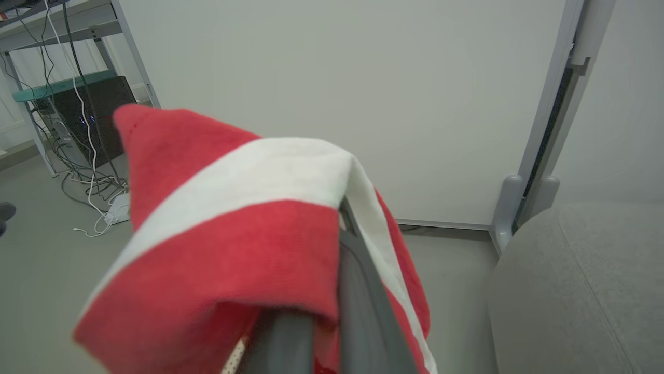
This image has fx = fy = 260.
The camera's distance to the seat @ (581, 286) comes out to 26 centimetres.
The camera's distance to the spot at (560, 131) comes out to 52 centimetres.
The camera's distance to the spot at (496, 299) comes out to 43 centimetres.
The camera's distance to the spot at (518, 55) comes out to 47 centimetres.
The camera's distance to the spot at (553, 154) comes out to 55 centimetres.
